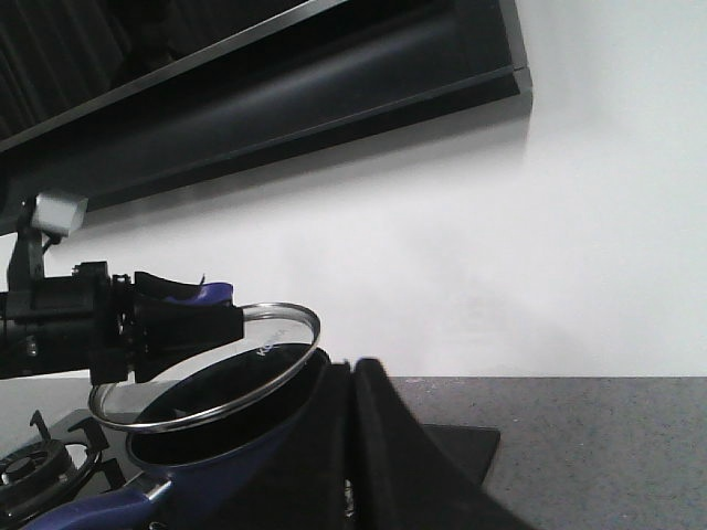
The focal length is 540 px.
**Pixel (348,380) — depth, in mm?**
around 98 mm

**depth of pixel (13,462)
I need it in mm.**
around 706 mm

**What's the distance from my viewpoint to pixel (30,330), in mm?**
around 335 mm

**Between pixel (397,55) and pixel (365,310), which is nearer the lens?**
pixel (397,55)

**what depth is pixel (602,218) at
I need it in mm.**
around 520 mm

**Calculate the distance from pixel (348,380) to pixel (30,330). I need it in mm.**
around 310 mm

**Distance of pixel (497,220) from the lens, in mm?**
around 566 mm

